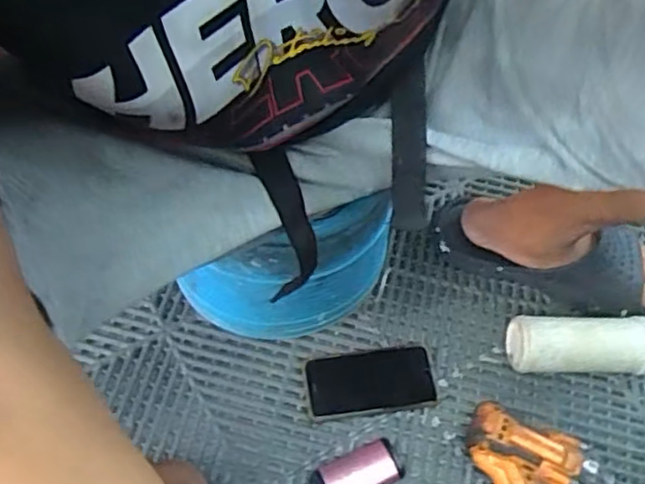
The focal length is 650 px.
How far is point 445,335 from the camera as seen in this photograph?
0.728 m

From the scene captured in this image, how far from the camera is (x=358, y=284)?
2.272 ft

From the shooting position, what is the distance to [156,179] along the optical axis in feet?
1.235

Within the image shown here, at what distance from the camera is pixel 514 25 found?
0.413 m

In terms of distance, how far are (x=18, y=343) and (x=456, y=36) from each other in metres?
0.333

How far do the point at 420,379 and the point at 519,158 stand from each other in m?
0.329

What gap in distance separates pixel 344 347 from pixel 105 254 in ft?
1.315

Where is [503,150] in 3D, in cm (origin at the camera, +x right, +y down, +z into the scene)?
(12.0, -6.1, 43.2)

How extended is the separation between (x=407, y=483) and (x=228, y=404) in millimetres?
197

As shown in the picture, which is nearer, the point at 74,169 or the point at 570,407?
the point at 74,169

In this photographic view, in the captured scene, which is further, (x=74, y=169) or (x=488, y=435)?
(x=488, y=435)

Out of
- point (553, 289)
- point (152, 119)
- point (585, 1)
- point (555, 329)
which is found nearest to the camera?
point (152, 119)

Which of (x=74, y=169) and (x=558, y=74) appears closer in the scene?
(x=74, y=169)

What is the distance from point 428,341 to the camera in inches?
28.52

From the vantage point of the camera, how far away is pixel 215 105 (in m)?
0.327

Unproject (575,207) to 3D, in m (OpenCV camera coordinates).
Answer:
(0.241, -0.033, 0.625)

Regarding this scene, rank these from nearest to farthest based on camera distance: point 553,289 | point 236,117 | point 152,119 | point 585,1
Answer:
point 152,119
point 236,117
point 585,1
point 553,289

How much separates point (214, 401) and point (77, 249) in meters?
0.370

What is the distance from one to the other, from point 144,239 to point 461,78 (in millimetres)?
238

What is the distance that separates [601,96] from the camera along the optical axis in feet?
1.304

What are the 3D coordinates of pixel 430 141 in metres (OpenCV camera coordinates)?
(0.074, -0.069, 0.444)

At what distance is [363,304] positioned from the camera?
74.0 centimetres

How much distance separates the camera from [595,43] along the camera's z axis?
39.2cm
